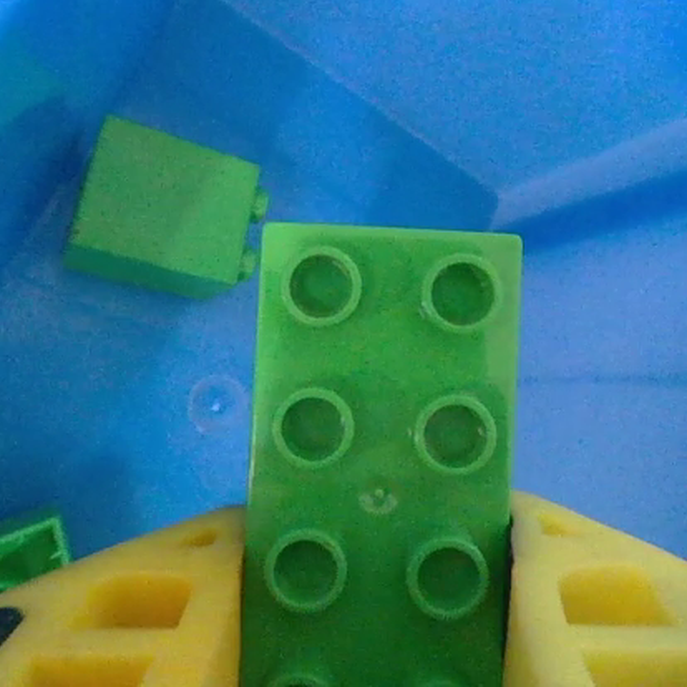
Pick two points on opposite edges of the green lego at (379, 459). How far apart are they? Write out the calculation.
True size ~ 3.0 cm
Edges: (252, 454), (509, 465)
Size in pixels = sqrt((509 - 252)**2 + (465 - 454)**2) = 257 px
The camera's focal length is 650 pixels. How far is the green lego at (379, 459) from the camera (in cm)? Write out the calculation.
Depth = focal length * true size / size in pixels = 650 * 3.0 / 257 = 7.6 cm
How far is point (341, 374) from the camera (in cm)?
7.6
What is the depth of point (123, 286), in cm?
17.4
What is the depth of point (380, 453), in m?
0.076
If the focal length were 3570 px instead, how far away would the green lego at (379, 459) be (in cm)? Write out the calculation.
Depth = focal length * true size / size in pixels = 3570 * 3.0 / 257 = 41.7 cm
